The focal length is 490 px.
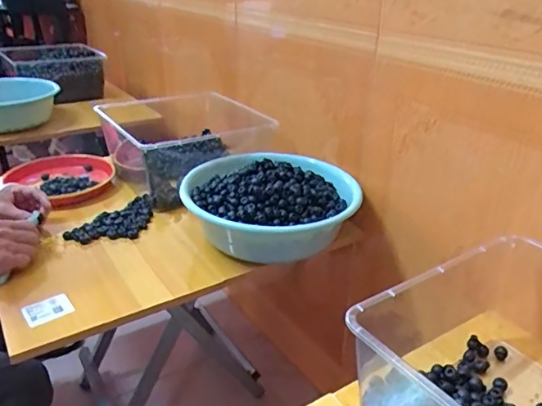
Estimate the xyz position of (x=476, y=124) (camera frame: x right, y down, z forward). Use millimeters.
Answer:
(285, -109, 679)

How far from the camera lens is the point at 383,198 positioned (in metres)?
0.862

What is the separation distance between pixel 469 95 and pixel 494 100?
0.127ft

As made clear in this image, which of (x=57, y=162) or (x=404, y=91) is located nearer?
(x=404, y=91)

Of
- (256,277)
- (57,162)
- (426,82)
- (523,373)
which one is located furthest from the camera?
(256,277)

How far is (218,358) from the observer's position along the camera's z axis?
121.9 centimetres

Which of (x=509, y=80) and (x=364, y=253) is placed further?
(x=364, y=253)

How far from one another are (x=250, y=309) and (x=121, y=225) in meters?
0.717

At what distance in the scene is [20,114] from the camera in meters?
1.312

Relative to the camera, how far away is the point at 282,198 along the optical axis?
78.5 cm

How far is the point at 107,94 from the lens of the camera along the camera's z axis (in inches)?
77.34

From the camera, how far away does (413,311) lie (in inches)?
29.38

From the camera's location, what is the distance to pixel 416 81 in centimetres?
74.9

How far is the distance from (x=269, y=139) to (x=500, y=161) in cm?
50.8

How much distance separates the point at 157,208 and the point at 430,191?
19.82 inches

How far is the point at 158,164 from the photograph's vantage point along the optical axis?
1.063 meters

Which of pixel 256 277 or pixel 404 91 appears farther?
pixel 256 277

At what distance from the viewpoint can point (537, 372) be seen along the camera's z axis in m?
0.596

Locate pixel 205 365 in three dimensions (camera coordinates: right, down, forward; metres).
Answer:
(-0.165, 0.412, 1.242)

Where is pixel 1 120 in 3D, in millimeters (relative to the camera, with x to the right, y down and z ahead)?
(-716, -218, 1301)

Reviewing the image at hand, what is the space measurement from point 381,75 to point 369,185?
0.191m

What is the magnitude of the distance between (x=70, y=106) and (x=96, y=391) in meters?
0.971

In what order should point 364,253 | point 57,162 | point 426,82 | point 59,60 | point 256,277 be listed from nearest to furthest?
point 426,82 < point 364,253 < point 57,162 < point 256,277 < point 59,60
